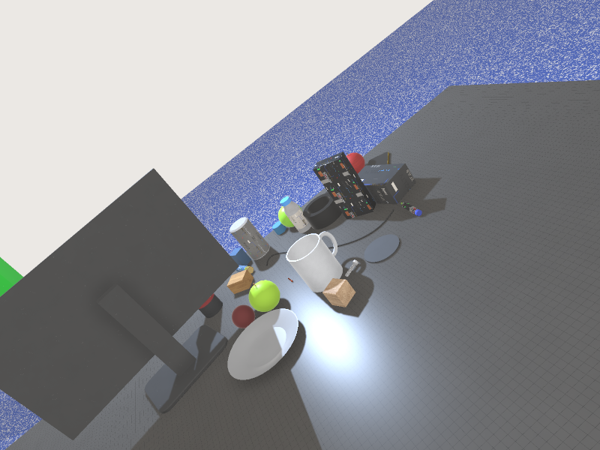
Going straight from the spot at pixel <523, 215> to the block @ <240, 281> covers 72.3 centimetres.
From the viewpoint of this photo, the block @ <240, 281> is 122.4 centimetres away.
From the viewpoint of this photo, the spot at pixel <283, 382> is 85.8 centimetres away.
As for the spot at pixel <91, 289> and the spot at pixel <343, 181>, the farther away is the spot at pixel <343, 181>.
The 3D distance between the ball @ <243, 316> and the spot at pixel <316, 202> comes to 42.6 centimetres.
